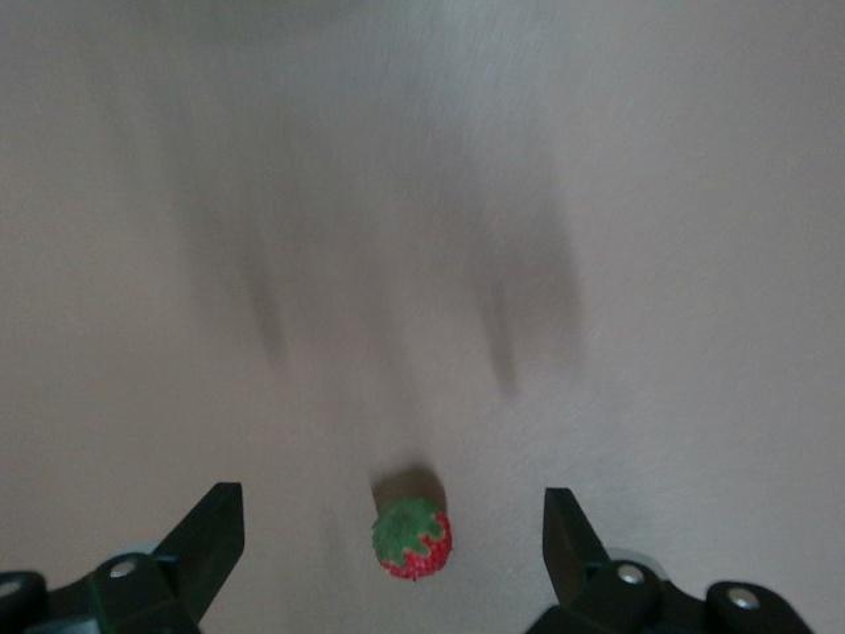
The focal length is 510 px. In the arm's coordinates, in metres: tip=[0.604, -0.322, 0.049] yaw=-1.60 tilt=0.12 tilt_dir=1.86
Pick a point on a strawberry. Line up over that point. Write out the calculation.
Strawberry: pixel (412, 531)
Where the gripper would land: (417, 452)
Offset right in the image: about 0.000 m
Offset up in the image: about -0.026 m
Image right, in the arm's axes = (cos(yaw), sin(yaw)) = (cos(-1.60), sin(-1.60)) = (-0.029, -1.000)
Image up, in the arm's axes = (-sin(yaw), cos(yaw)) = (1.000, -0.029)
Move = offset right * image right + offset up * image up = 0.000 * (-0.029, -1.000) + (-0.026) * (1.000, -0.029) = (-0.026, 0.001) m
New position = tip + move = (0.604, -0.322) + (-0.026, 0.001) = (0.578, -0.321) m
Distance to move = sqrt((-0.026)^2 + 0.001^2) = 0.026 m
Lined up already (within 0.02 m)? 0.026 >= 0.02, so no
